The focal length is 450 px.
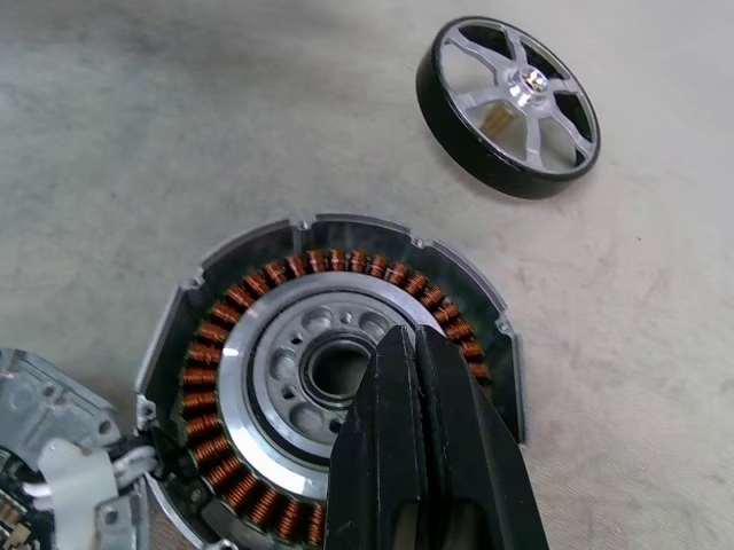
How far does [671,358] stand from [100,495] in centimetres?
16.7

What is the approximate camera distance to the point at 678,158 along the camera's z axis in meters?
0.22

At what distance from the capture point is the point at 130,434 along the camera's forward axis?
9.0 centimetres

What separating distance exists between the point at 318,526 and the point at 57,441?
0.180ft

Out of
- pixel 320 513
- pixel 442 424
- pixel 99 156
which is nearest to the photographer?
pixel 442 424

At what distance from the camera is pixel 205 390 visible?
10.5cm

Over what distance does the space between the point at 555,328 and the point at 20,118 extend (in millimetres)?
214

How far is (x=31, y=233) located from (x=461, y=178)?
0.16 meters

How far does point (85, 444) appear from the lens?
0.292 ft

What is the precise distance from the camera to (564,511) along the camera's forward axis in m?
0.12

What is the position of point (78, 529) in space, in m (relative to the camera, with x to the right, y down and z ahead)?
(-0.052, 0.047, 0.081)

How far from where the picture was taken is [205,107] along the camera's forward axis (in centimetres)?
19.1

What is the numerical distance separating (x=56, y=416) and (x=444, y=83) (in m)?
0.15

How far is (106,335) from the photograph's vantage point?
0.13 meters

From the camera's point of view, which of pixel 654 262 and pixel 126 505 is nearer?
pixel 126 505

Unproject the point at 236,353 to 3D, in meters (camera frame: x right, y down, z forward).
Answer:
(-0.030, 0.019, 0.107)

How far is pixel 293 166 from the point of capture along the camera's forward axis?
17.7 cm

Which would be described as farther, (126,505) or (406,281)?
(406,281)

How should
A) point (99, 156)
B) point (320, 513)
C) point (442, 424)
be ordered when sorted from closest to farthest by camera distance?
point (442, 424) < point (320, 513) < point (99, 156)

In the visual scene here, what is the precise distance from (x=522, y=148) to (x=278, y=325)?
0.399 feet

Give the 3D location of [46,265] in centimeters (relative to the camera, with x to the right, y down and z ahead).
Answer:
(-9.8, -0.2, 13.9)

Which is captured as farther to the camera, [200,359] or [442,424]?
[200,359]

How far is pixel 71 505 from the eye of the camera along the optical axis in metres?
0.08
